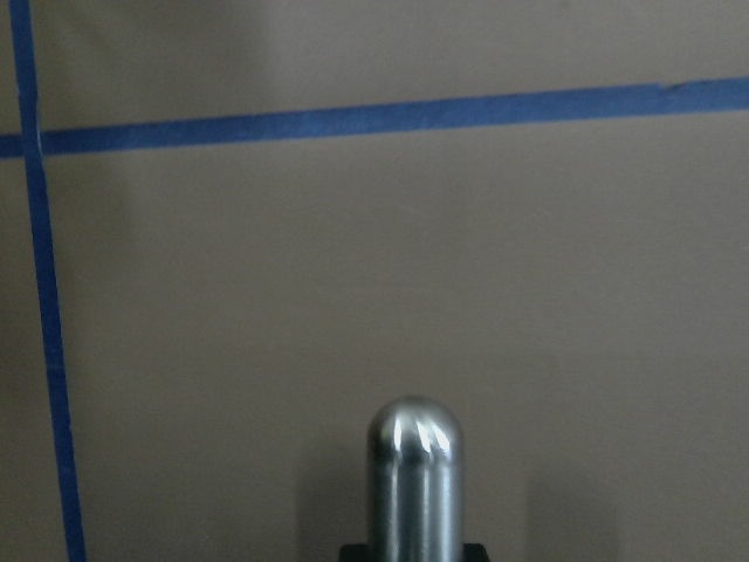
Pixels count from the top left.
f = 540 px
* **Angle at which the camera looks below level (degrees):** 76
